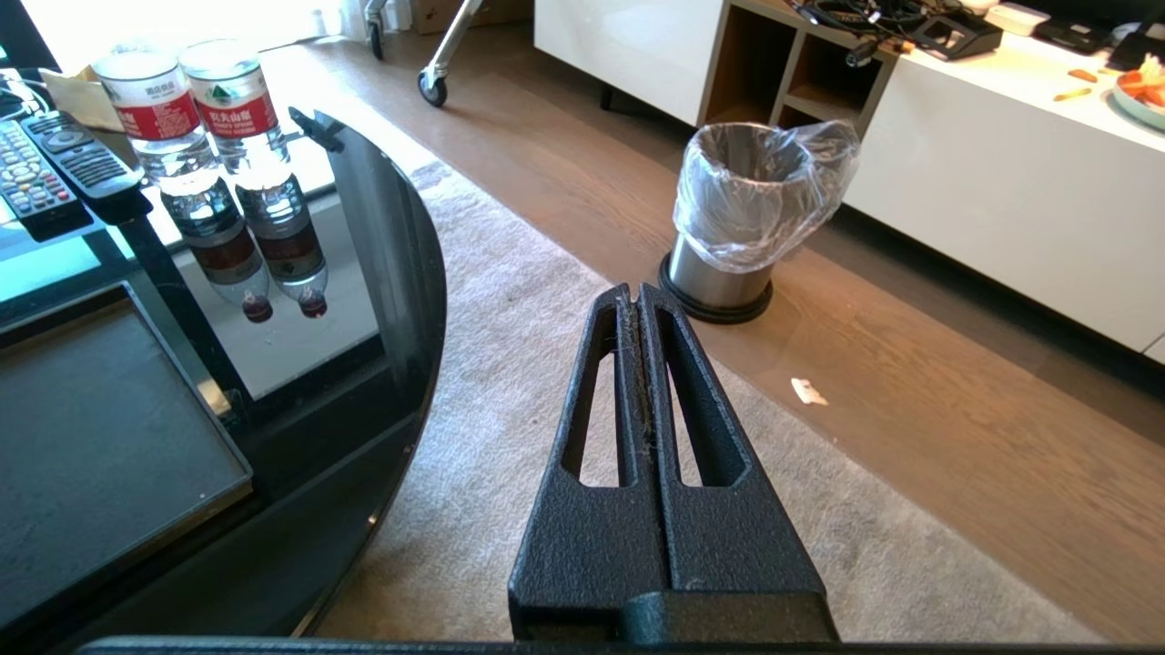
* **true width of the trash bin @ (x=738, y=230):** 233 millimetres.
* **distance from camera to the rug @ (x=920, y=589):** 824 millimetres.
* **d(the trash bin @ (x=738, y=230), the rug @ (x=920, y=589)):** 583 millimetres.
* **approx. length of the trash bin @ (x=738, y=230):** 352 millimetres.
